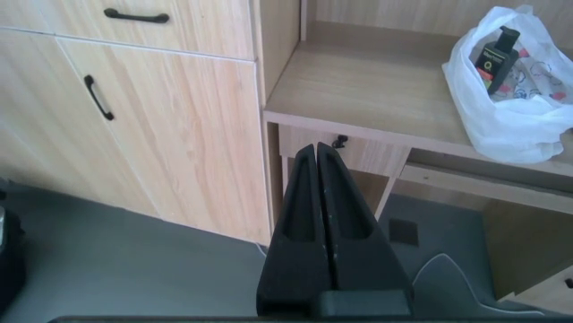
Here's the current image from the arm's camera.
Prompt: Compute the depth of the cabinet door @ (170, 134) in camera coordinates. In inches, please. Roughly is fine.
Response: About 25 in.

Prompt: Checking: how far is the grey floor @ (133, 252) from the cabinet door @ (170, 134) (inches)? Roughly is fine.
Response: About 20 in.

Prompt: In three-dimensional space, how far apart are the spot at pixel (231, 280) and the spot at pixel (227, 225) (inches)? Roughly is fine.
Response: About 7 in.

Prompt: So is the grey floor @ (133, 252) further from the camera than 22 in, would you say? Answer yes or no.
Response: Yes.

